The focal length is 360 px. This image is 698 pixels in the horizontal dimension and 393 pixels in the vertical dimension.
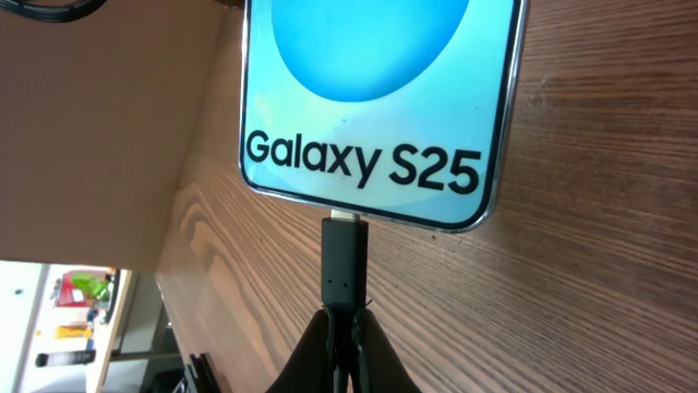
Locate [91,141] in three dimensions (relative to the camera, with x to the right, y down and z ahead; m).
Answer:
(-0.466, -0.099, 0.641)

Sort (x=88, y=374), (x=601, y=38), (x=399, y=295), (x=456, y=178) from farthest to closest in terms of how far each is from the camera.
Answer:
(x=88, y=374)
(x=399, y=295)
(x=601, y=38)
(x=456, y=178)

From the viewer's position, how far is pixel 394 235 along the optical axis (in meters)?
0.240

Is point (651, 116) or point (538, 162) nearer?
point (651, 116)

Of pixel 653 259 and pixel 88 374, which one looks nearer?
pixel 653 259

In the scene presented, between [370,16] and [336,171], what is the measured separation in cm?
3.6

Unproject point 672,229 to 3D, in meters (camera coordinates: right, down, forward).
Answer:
(0.122, 0.013, 0.131)

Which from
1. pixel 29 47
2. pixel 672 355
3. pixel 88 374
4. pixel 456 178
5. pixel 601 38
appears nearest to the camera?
pixel 456 178

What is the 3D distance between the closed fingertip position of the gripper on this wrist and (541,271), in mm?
114

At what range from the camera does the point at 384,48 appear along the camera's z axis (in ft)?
0.256

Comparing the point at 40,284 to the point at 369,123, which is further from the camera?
the point at 40,284

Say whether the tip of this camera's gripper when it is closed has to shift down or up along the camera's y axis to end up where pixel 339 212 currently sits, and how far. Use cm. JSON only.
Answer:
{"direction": "up", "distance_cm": 3.0}

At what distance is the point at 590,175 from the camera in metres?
0.155

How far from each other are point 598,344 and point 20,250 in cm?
84.9

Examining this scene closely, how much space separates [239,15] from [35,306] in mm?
2154

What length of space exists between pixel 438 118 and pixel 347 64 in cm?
2.6

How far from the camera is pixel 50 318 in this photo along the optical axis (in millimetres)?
1831

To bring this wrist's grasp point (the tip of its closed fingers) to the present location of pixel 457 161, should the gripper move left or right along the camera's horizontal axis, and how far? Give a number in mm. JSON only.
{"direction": "right", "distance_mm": 23}

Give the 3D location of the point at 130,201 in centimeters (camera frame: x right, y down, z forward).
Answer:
(-43.3, 1.2, 70.7)

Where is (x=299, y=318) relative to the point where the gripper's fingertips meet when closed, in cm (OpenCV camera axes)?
(-4.0, 7.2, 21.3)

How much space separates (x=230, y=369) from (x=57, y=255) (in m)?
0.507

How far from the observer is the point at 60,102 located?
60.2 cm

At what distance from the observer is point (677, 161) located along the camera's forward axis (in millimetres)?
133

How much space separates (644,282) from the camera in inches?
5.27

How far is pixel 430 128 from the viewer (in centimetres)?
7.4

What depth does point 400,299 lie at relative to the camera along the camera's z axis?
225 millimetres

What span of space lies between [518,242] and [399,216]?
0.121 metres
